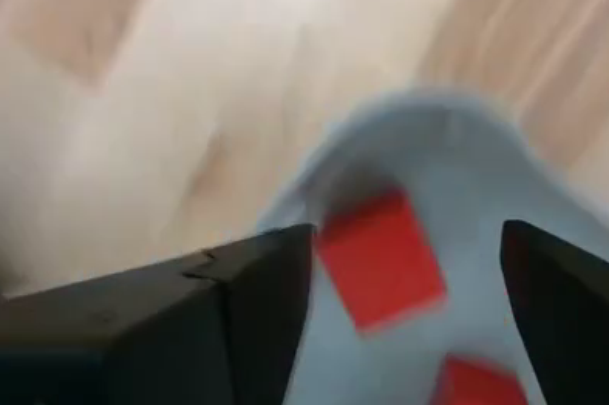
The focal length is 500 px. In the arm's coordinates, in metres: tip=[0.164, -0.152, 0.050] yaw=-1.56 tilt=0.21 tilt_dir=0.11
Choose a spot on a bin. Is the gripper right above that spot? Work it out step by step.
Bin: pixel (456, 207)
Where the gripper would land: (396, 196)
Error right in the picture ≈ 0.021 m
Error up in the picture ≈ -0.007 m
Picture right, in the arm's axes = (cos(yaw), sin(yaw)) = (cos(-1.56), sin(-1.56)) = (0.011, -1.000)
Picture up, in the arm's axes = (-sin(yaw), cos(yaw)) = (1.000, 0.011)
Move = error right × picture right + error up × picture up = 0.021 × (0.011, -1.000) + (-0.007) × (1.000, 0.011) = (-0.007, -0.021) m
Target = tip + move = (0.164, -0.152) + (-0.007, -0.021) = (0.157, -0.173) m
Distance to move = √((-0.007)² + (-0.021)²) = 0.022 m
Lined up (within 0.02 m)? 0.022 ≥ 0.02, so no
